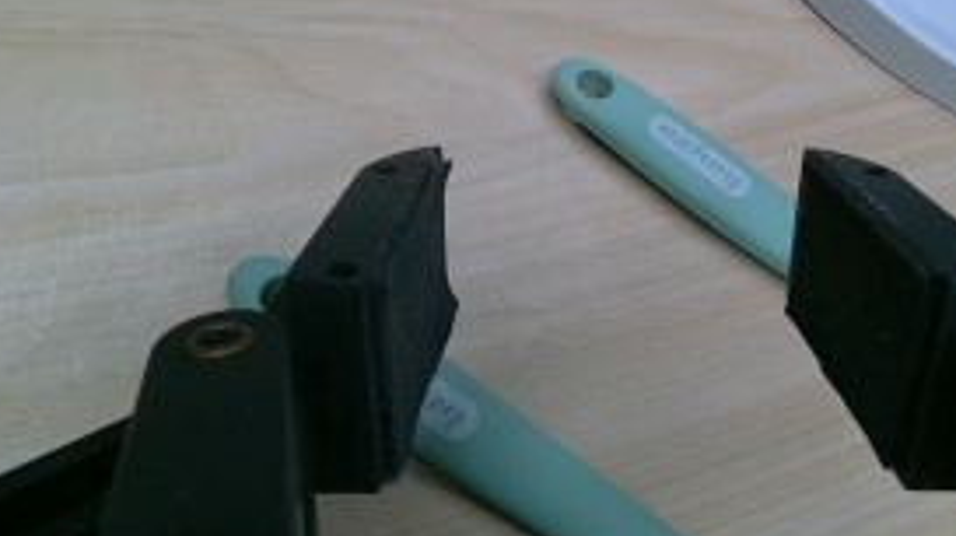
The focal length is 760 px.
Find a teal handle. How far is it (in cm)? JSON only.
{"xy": [674, 152], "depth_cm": 15.5}
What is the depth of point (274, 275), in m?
0.124
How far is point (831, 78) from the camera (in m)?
0.191
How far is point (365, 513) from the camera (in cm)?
11.6
